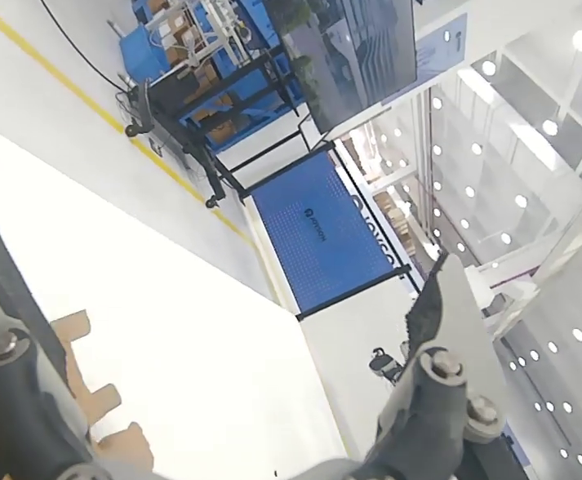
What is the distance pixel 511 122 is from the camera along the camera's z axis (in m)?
5.103

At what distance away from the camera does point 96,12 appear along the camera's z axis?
8.774 ft

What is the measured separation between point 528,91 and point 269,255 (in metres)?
3.594

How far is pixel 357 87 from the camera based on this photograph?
9.390 ft

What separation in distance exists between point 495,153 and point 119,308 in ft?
20.291

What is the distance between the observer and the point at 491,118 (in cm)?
526.1

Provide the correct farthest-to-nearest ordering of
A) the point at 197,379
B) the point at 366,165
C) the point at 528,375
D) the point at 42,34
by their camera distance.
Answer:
the point at 528,375, the point at 366,165, the point at 42,34, the point at 197,379

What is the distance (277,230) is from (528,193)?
358.4 cm

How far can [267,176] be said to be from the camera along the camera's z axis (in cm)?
429.6

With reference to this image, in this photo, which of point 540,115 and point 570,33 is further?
point 540,115

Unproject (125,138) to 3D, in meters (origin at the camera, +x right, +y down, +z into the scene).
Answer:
(-0.953, -0.590, 2.139)

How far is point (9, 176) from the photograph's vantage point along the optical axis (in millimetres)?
272

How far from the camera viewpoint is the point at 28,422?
6.3 centimetres

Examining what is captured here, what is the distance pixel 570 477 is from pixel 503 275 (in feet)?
12.236

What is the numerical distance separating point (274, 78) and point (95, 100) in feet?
4.025

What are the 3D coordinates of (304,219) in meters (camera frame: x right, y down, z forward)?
(0.126, -0.211, 4.035)

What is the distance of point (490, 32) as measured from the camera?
11.489 ft

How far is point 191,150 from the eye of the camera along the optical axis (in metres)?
2.893

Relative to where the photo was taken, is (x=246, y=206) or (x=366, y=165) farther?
(x=366, y=165)

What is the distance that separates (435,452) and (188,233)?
2412 mm

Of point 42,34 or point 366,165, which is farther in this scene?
point 366,165

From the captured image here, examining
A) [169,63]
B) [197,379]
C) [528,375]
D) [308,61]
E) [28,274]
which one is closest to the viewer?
[28,274]

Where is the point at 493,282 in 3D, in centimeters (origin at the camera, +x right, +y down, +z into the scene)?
(276.8, 57.7, 578.7)
